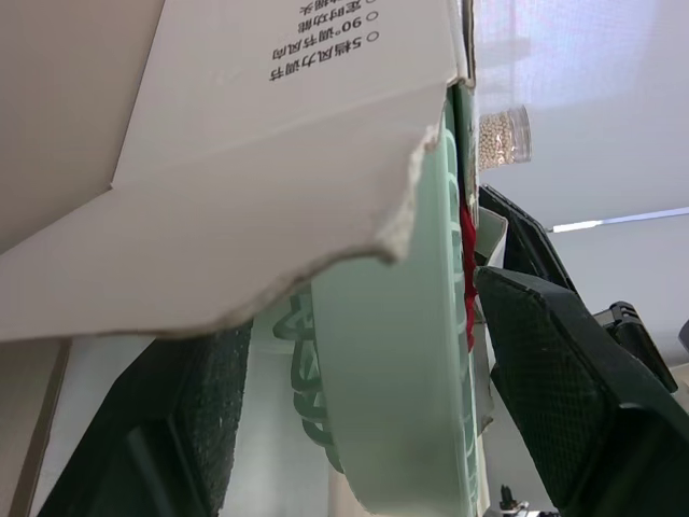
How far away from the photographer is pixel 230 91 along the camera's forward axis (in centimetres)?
10.2

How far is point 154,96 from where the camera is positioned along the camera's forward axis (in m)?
0.112

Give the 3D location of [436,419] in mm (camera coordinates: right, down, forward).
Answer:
(18, 30, 80)

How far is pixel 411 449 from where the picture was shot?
0.084 metres

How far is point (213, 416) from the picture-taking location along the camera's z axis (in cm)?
7.2

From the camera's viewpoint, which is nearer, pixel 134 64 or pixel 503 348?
pixel 503 348

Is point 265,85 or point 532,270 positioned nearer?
point 265,85

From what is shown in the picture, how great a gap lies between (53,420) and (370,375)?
0.214 ft

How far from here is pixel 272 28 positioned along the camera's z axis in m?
0.103

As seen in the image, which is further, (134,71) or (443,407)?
(134,71)

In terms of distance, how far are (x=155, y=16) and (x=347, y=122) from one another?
0.083 meters

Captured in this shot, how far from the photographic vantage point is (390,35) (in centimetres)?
8.9

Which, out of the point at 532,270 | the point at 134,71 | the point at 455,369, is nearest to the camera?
the point at 455,369

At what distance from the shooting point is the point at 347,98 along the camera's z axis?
0.087 m

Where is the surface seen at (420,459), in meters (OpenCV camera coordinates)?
(0.015, 0.040, 0.085)

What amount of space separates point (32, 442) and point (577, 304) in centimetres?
10.6

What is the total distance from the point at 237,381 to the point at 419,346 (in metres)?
0.035

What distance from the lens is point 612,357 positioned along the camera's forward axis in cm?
6.2

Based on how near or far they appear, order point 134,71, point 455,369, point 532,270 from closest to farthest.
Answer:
point 455,369 → point 134,71 → point 532,270

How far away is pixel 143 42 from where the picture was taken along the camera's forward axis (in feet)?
0.396

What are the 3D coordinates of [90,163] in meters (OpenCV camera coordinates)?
(-0.061, -0.023, 0.102)

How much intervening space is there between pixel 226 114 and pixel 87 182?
0.037m
